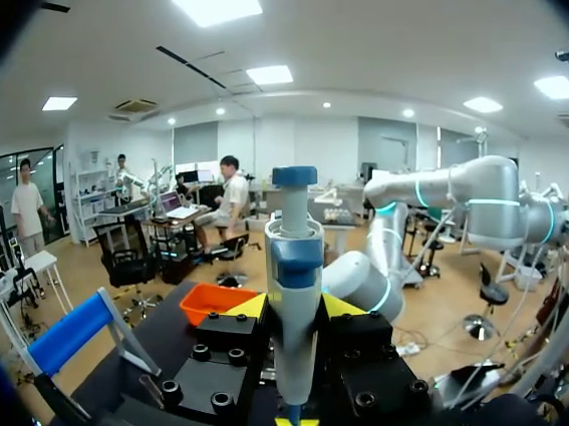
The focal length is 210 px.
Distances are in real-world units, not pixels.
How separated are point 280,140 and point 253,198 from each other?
1783 millimetres

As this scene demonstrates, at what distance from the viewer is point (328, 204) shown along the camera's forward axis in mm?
2560

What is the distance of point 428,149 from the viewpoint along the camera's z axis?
455.6cm

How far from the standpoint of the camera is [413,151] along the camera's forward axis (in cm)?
468.4

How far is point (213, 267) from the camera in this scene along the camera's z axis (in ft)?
8.467

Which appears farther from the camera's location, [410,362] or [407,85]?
[407,85]

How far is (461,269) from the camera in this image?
2.153 meters

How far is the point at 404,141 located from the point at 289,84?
7.232 feet

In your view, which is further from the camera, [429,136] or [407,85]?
[429,136]

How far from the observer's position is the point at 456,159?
4327mm

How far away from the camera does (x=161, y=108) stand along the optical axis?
142.94 inches

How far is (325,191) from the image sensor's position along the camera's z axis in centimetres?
363.9

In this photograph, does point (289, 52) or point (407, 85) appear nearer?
point (289, 52)

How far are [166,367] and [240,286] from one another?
1.854 metres

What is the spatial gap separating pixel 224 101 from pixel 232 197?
2.316m

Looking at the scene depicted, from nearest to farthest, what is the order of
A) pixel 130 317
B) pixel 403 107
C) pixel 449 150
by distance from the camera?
1. pixel 130 317
2. pixel 403 107
3. pixel 449 150

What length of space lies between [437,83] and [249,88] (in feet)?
10.310

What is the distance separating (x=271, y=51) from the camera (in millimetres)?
2002

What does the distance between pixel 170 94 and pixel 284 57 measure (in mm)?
2212

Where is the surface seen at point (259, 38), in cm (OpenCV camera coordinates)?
(-28.4, -184.3, 167.9)

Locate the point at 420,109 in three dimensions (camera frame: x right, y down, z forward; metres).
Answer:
(2.729, -2.108, 3.287)

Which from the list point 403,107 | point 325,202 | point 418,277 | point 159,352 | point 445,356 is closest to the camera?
point 159,352

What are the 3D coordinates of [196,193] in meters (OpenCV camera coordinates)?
(-2.216, -0.480, 5.022)
